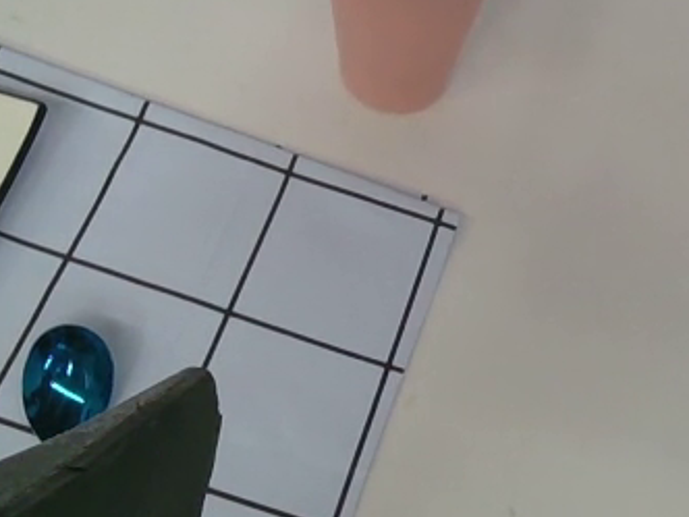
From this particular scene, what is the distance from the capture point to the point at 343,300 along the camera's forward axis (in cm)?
41.5

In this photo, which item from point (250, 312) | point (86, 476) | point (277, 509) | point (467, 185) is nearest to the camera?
point (86, 476)

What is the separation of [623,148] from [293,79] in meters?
0.19

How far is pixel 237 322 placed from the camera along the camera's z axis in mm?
409

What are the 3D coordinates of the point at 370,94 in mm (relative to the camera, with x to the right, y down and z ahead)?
(15, -89, 449)

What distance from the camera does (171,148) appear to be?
1.463ft

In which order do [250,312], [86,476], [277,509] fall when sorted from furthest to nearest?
1. [250,312]
2. [277,509]
3. [86,476]

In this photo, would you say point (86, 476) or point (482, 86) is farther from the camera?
point (482, 86)

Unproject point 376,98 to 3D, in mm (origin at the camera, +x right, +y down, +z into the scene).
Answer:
(19, -87, 449)

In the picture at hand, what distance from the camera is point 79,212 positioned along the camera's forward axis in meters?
0.43

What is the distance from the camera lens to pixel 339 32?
0.42 metres

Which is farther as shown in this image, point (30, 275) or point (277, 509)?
point (30, 275)

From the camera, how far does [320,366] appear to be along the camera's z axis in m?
0.40

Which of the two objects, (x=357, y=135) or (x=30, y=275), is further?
(x=357, y=135)

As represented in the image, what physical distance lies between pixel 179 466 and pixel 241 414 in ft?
0.86

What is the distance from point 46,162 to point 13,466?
1.184 feet

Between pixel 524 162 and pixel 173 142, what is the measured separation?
190mm

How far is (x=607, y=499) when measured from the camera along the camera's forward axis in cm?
37.9

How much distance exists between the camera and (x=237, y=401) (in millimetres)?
393

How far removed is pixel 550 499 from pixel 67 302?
0.825 feet

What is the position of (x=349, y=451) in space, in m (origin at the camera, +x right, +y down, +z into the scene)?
(0.003, 0.092, 0.385)

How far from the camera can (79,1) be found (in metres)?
0.48

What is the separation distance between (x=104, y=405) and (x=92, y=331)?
0.03 m
